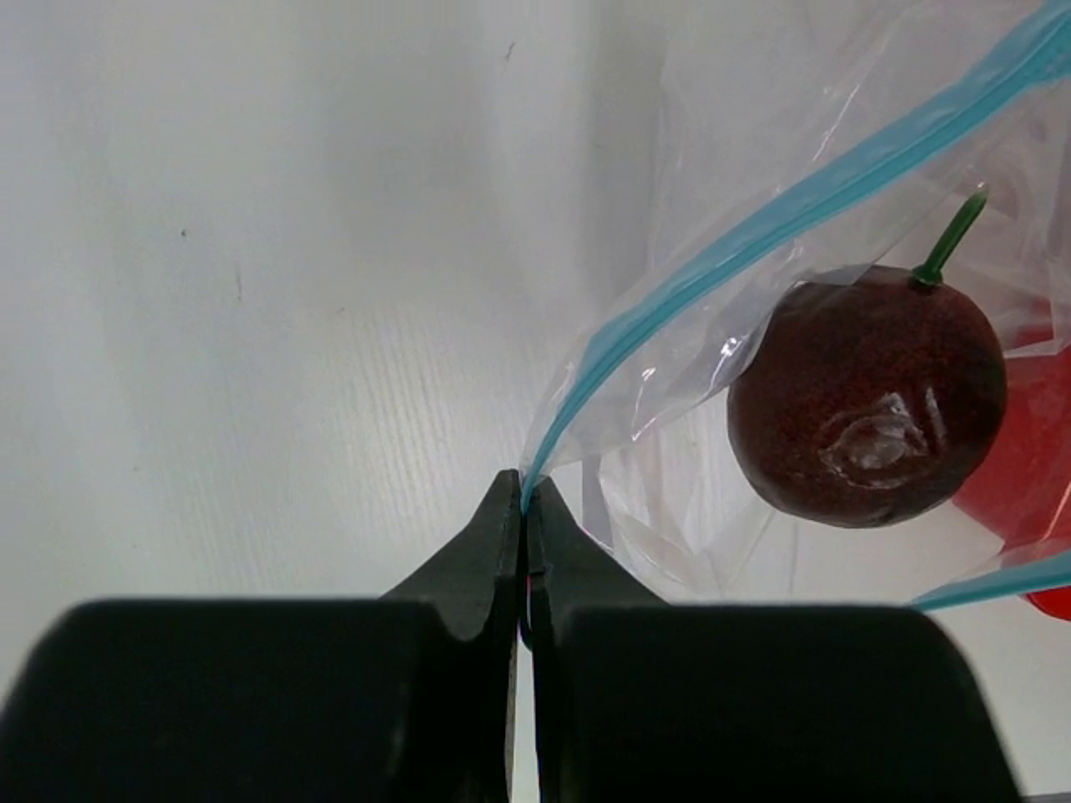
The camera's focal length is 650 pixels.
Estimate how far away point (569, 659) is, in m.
0.039
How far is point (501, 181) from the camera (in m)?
0.280
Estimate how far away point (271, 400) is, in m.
0.302
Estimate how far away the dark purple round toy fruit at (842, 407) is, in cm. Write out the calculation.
Actual size ≈ 6.1 cm
Endpoints: (740, 460), (993, 330)
Size in the image = √((993 − 740)² + (460 − 330)²) = 284 px
Distance = focal length × actual size / size in the image = 650 × 6.1 / 284 = 14.0 cm
